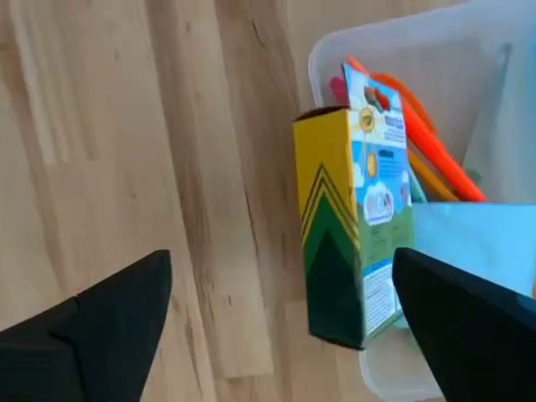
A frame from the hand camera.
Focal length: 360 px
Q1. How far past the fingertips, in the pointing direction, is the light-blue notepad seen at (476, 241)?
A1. 85 millimetres

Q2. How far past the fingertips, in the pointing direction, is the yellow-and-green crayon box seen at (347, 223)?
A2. 44 millimetres

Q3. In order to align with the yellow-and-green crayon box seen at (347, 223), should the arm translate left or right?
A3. Right

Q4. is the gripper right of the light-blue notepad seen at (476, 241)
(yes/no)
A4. No

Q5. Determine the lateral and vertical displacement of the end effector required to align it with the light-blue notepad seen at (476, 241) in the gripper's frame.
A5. Right 115 millimetres, down 36 millimetres

